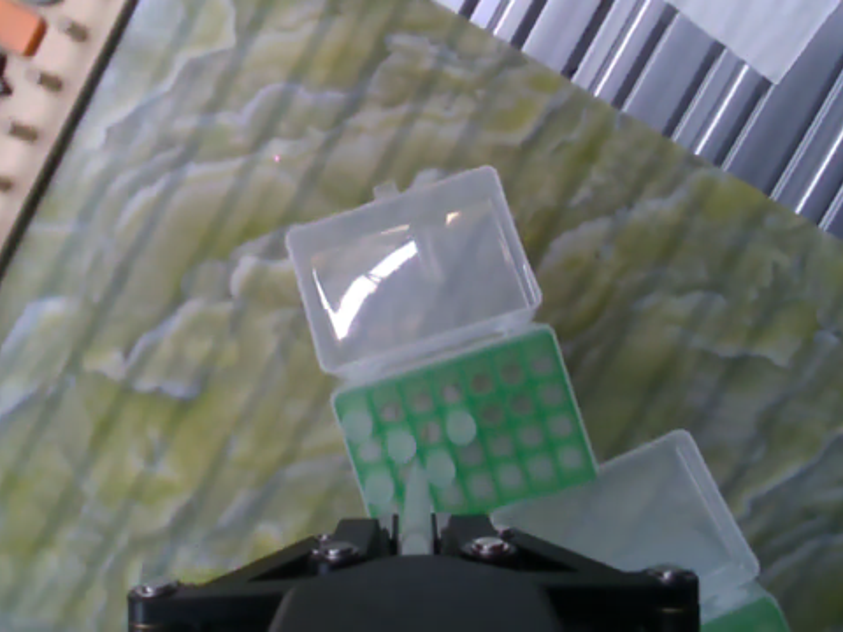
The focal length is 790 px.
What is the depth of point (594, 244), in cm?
54.4
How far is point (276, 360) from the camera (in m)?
0.550
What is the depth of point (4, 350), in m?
0.549
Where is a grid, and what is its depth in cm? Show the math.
Position in the image: (471, 418)
Endpoints: (355, 470), (573, 401)
Size in the image = √((573 - 355)² + (470 - 401)²) = 229 px
True size ≈ 11.9 cm
Distance from the camera = focal length · true size / size in the image = 790 · 11.9 / 229 = 41.1 cm
